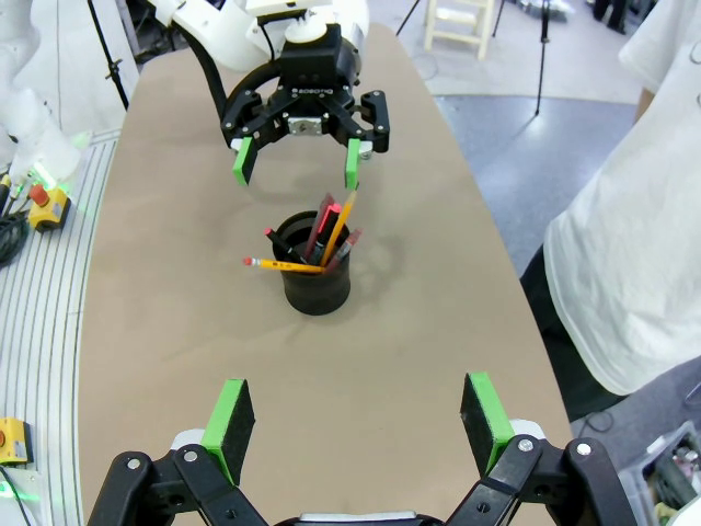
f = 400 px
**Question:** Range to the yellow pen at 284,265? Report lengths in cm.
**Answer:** 39 centimetres

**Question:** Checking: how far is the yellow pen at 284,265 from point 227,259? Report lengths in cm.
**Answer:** 16 centimetres

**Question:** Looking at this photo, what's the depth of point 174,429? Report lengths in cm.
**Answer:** 40 centimetres

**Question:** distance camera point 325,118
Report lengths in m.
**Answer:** 0.34 metres

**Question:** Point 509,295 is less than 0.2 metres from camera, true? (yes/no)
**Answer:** no

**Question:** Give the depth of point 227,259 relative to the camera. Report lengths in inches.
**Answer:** 20 inches

